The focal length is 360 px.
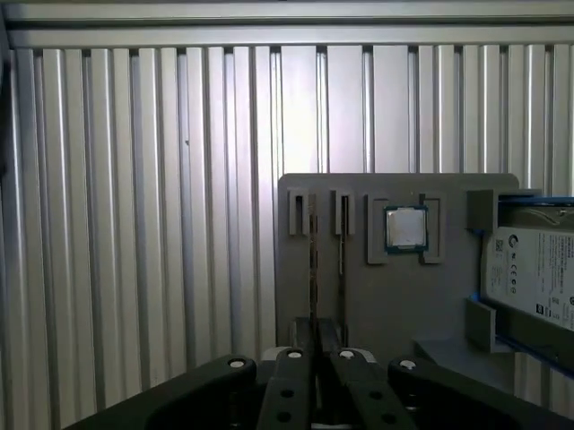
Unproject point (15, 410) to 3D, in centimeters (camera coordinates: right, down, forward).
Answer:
(-23.6, 16.6, 30.4)

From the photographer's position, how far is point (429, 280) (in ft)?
0.984

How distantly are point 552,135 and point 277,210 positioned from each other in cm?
25.0

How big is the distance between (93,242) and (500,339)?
13.36 inches

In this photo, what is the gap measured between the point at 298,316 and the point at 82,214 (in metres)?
0.202

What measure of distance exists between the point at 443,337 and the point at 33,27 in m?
0.435

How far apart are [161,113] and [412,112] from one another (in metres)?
0.213

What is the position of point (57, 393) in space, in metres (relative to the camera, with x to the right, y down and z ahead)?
(-0.200, 0.152, 0.305)

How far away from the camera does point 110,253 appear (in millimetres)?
300

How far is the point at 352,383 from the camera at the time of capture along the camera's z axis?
0.092m

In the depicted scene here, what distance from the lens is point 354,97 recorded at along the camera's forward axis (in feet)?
0.986

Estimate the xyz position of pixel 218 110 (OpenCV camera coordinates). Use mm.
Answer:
(-59, -92, 299)

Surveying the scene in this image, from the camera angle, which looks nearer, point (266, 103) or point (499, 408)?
point (499, 408)

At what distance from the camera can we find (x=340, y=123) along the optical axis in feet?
0.987

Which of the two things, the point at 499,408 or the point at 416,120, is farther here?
the point at 416,120

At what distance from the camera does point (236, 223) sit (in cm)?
30.2

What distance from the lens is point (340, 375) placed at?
0.098 meters

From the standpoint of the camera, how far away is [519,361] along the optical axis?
1.028ft

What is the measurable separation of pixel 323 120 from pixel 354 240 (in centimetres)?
10.5

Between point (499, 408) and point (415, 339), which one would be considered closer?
point (499, 408)

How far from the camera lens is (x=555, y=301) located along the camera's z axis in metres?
0.219
